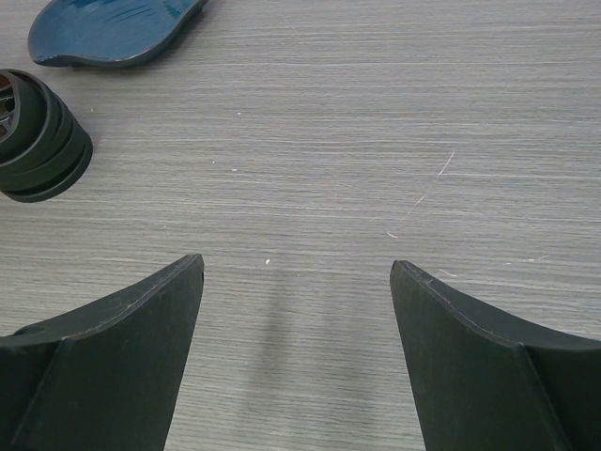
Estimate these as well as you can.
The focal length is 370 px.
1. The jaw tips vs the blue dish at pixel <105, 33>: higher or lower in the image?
lower
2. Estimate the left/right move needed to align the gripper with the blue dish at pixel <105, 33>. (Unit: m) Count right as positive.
-0.21
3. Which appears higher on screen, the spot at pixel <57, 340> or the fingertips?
the fingertips
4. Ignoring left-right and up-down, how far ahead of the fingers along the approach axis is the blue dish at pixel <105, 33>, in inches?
13
